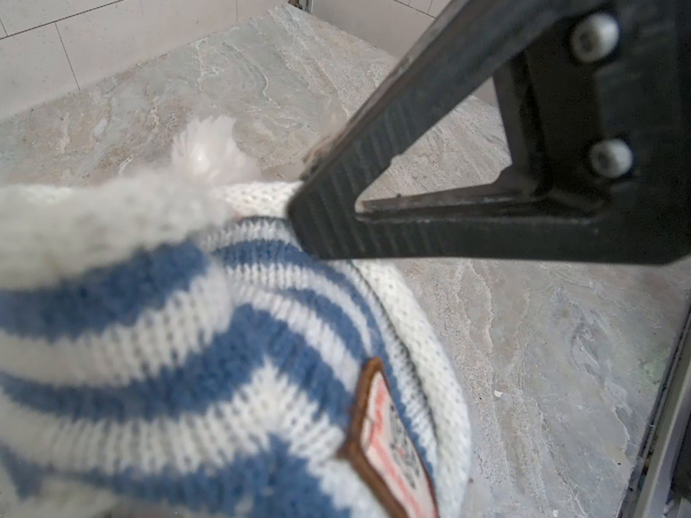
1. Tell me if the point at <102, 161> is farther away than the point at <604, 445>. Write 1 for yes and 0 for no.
1
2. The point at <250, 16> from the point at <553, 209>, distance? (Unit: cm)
About 76 centimeters.
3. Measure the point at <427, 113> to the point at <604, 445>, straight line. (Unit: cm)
About 37 centimeters.
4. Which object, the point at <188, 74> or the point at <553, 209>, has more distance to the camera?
The point at <188, 74>.
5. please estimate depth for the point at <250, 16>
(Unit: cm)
About 70 centimeters.
